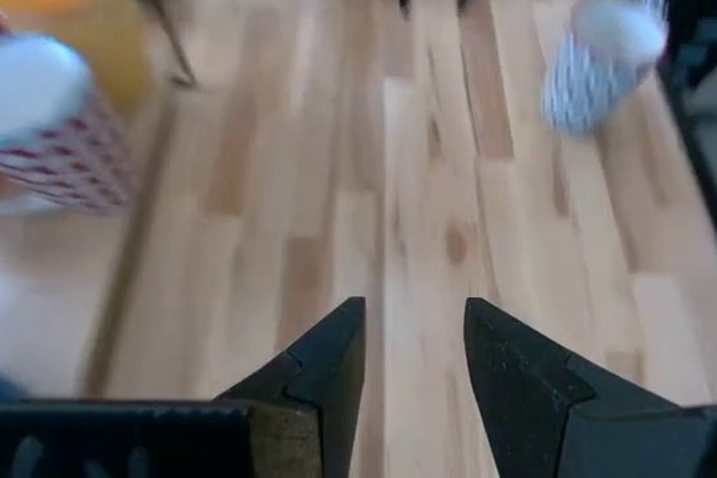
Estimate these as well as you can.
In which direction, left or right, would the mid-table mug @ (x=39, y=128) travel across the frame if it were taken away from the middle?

left

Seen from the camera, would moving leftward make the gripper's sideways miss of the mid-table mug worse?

no

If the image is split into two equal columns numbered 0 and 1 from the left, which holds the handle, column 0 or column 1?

column 0

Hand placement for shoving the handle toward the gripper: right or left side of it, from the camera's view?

left

